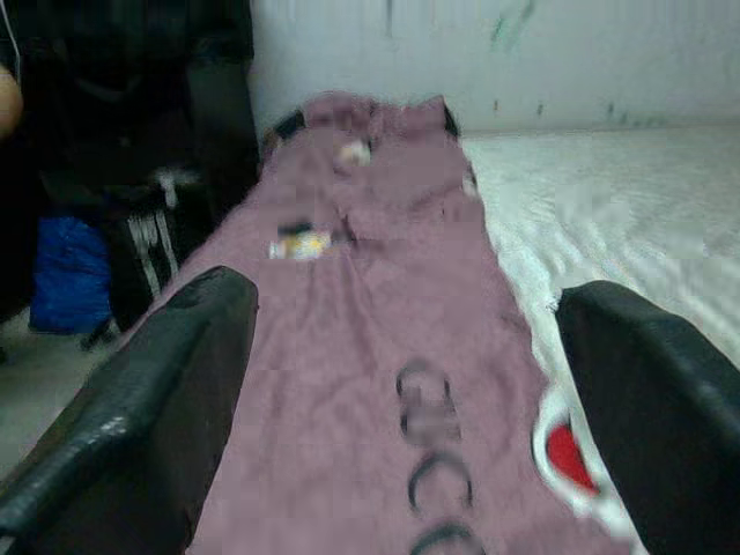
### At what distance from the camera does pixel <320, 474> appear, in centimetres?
29.6 cm

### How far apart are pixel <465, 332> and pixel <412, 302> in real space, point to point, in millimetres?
80 mm

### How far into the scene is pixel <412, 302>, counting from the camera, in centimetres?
47.9 cm

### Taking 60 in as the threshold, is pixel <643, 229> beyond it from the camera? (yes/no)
No

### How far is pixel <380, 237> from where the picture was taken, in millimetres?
613 mm

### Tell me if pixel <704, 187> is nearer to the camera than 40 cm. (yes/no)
No

